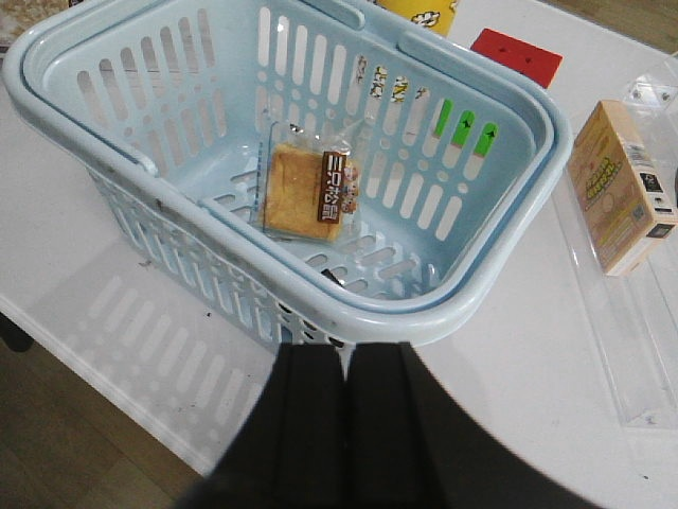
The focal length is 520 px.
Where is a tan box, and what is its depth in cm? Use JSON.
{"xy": [629, 211], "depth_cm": 46.0}
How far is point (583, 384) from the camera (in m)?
0.432
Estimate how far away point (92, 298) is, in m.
0.430
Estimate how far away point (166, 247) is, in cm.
38.7
